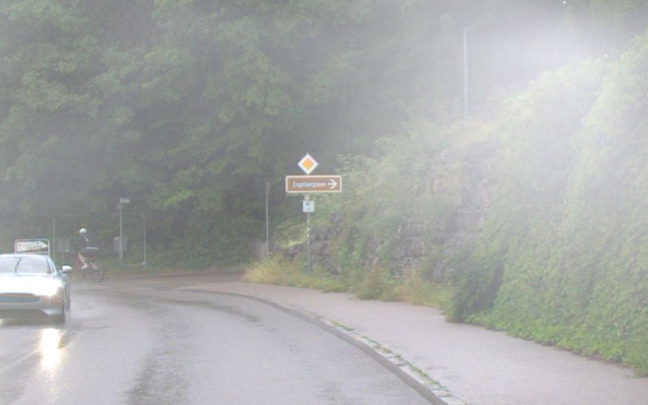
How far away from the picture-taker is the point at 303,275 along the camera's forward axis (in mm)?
67243

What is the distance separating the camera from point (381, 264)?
58.3 m

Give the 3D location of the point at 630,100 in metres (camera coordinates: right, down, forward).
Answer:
(3.48, -1.15, 27.56)

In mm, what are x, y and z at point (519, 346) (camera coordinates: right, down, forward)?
(2302, 1694, 28524)

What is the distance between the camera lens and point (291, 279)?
2678 inches

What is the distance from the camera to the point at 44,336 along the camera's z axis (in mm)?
44337

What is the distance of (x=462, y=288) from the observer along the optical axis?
145 ft

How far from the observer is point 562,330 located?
29386 millimetres

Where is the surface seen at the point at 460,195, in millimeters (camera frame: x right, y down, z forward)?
(2560, -122, 45416)

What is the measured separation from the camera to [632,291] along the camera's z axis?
88.8ft

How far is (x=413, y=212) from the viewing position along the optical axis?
53.3 m

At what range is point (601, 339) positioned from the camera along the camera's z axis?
27027 mm
